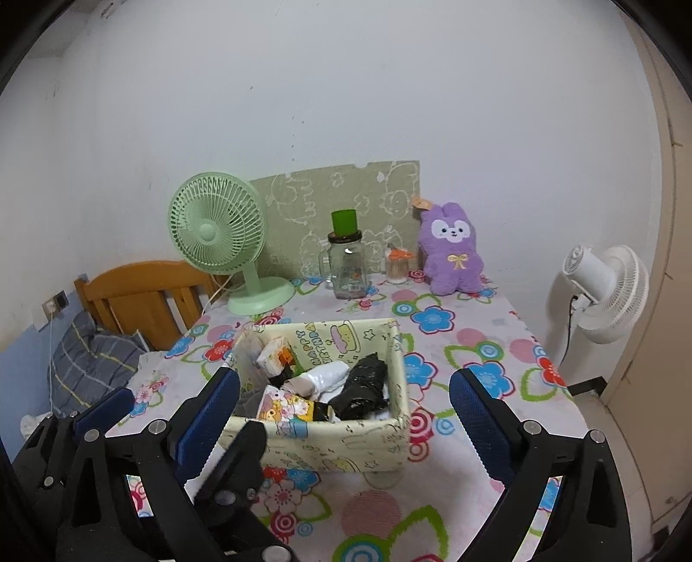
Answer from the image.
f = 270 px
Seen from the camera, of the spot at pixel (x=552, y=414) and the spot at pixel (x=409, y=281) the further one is the spot at pixel (x=409, y=281).
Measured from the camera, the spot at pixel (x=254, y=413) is 25 centimeters away.
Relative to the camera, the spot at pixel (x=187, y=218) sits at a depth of 43 centimeters.
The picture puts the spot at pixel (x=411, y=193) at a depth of 59 centimeters.
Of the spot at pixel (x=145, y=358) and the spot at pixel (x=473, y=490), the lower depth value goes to the spot at pixel (x=473, y=490).
